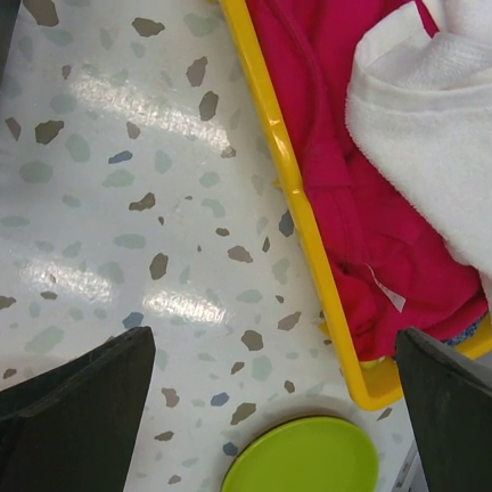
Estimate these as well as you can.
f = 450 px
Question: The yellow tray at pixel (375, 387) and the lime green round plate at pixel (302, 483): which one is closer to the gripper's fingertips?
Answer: The yellow tray.

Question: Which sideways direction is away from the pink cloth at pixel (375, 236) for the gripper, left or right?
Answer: Left.

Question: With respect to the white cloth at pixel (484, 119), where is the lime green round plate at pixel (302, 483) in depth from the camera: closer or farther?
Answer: Farther.

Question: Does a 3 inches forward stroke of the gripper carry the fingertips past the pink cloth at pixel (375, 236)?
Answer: No.

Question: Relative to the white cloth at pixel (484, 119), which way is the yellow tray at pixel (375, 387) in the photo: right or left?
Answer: Left.

